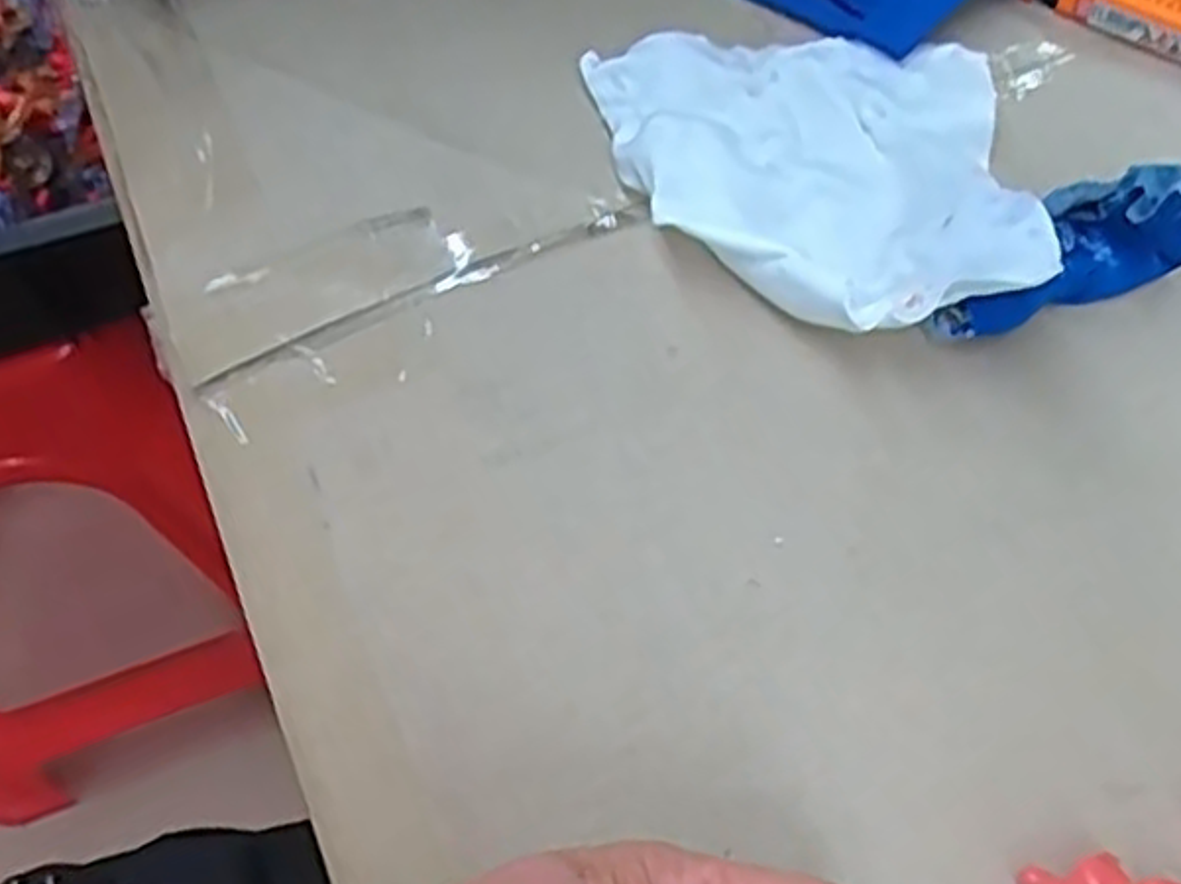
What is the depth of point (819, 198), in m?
0.301
